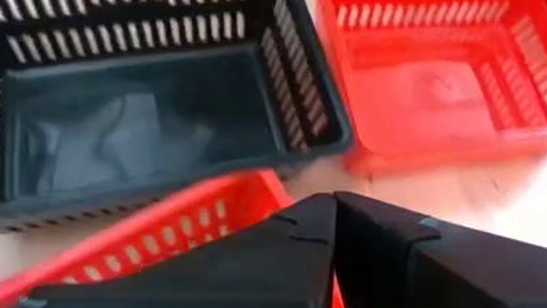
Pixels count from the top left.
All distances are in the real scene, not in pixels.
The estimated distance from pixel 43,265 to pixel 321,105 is 0.120 m.
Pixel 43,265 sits 0.145 m from the camera.
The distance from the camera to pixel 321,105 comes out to 0.195 m.
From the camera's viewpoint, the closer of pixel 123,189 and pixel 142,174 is pixel 123,189.
